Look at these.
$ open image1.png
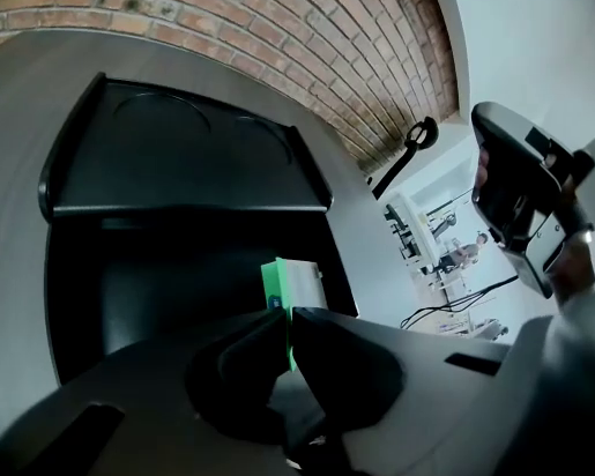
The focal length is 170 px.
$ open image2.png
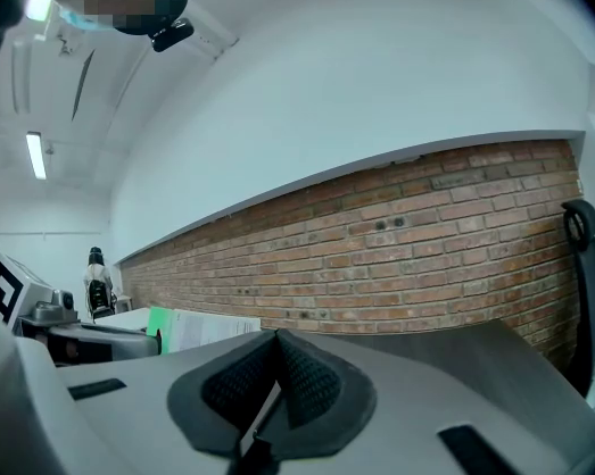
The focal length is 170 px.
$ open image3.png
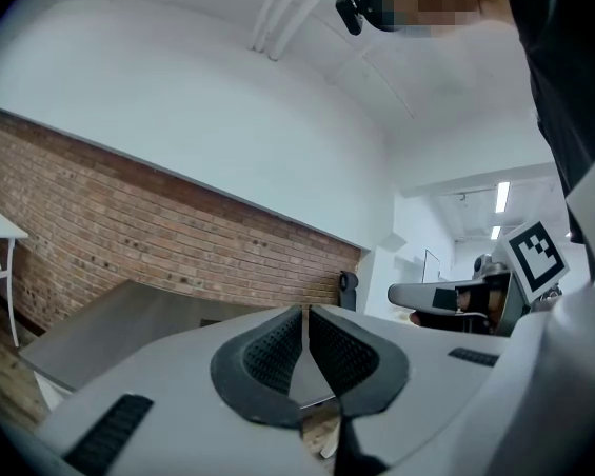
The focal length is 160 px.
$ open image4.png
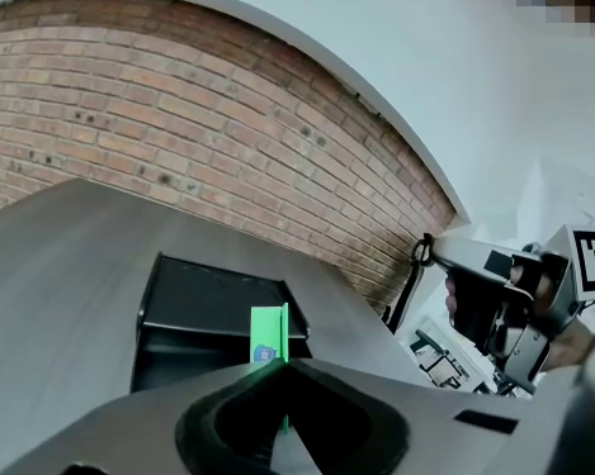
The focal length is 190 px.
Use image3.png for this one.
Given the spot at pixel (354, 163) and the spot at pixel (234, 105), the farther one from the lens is the spot at pixel (354, 163).
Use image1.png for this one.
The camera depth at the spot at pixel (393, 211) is 117 cm.
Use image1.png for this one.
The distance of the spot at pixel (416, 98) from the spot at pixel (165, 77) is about 105 cm.
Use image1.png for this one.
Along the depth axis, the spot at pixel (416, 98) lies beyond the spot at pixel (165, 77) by 44 cm.
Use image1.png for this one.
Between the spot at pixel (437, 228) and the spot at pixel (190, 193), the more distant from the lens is the spot at pixel (437, 228).
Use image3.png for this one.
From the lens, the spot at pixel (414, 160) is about 143 cm away.
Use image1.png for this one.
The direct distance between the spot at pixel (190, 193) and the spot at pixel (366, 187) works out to 62 cm.
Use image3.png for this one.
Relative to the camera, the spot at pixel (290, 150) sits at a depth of 106 cm.
